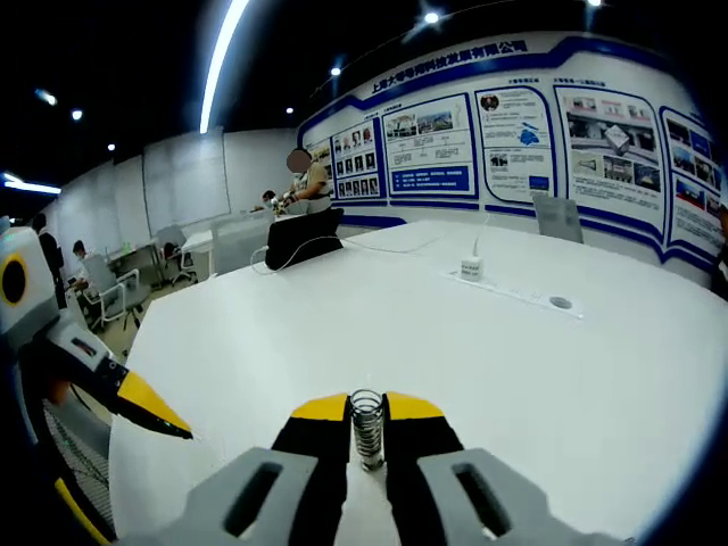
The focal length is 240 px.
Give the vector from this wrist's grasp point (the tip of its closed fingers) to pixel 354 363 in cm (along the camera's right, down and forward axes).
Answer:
(-1.8, 2.3, 11.1)

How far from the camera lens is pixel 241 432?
0.496ft

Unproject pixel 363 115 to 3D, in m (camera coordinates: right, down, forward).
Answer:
(-0.065, -2.225, 2.651)

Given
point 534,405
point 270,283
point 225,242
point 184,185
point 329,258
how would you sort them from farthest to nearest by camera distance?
1. point 184,185
2. point 225,242
3. point 329,258
4. point 270,283
5. point 534,405

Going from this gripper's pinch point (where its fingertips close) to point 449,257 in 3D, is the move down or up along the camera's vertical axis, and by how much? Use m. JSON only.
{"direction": "up", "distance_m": 0.118}

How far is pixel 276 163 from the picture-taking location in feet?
13.651

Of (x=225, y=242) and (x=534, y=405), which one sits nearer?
(x=534, y=405)

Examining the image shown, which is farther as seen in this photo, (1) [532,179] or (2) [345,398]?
(1) [532,179]

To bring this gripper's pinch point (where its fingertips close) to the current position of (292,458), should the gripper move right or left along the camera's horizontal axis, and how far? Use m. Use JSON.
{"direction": "left", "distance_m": 0.025}

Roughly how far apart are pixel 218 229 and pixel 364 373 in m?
1.529

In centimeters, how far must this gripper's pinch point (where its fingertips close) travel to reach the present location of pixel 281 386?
12.8

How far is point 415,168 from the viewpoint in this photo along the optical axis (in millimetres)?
2410

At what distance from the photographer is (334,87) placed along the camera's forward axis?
2.825m

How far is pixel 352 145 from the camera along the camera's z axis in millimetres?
3036

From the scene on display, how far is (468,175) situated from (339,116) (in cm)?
229.3

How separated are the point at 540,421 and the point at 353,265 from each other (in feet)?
1.551

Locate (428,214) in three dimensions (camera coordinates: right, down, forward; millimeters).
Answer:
(668, -747, 2538)

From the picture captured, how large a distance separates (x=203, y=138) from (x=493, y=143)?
4.627 meters

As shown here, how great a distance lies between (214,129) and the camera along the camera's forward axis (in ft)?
10.225

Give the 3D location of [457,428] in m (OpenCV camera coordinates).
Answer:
(0.068, 0.112, 0.149)

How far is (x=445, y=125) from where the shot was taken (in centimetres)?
191.1

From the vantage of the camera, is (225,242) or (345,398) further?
(225,242)

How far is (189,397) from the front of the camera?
18.0cm

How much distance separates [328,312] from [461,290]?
215 millimetres

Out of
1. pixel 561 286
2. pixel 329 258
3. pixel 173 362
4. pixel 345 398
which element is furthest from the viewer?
pixel 329 258

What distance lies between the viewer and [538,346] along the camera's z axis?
0.708ft

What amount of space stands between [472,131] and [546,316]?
216.5 cm
